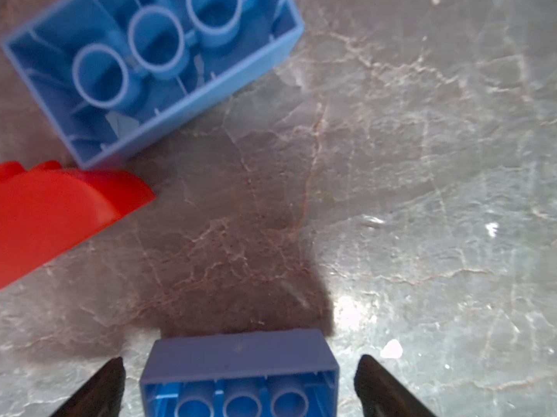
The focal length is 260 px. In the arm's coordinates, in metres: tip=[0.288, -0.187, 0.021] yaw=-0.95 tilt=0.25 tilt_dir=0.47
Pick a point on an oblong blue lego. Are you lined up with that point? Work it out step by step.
Oblong blue lego: pixel (236, 392)
Spot straight below the gripper: (238, 373)
Error right in the picture ≈ -0.001 m
Error up in the picture ≈ 0.001 m
Picture right, in the arm's axes = (cos(yaw), sin(yaw)) = (cos(-0.95), sin(-0.95)) = (0.582, -0.813)
Picture up, in the arm's axes = (-sin(yaw), cos(yaw)) = (0.813, 0.582)
Move = error right × picture right + error up × picture up = -0.001 × (0.582, -0.813) + 0.001 × (0.813, 0.582) = (0.000, 0.001) m
Target = tip + move = (0.288, -0.187) + (0.000, 0.001) = (0.288, -0.186) m
Length of the move = √(0.000² + 0.001²) = 0.001 m
Lined up (within 0.02 m)? 0.001 < 0.02, so yes
